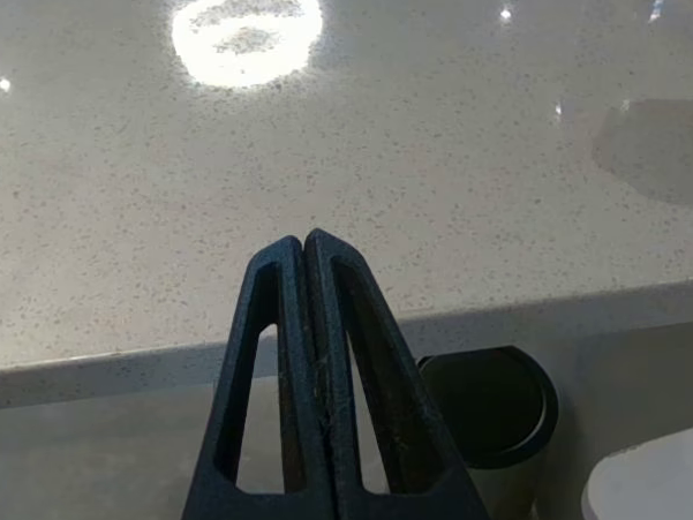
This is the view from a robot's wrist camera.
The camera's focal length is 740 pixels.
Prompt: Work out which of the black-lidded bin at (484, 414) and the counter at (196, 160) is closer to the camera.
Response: the counter

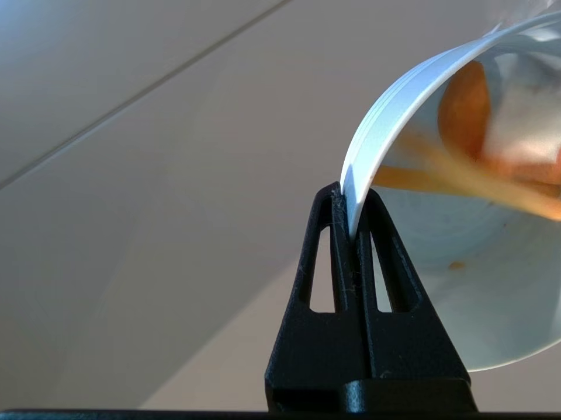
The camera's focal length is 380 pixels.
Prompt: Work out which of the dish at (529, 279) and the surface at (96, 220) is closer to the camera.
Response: the dish at (529, 279)

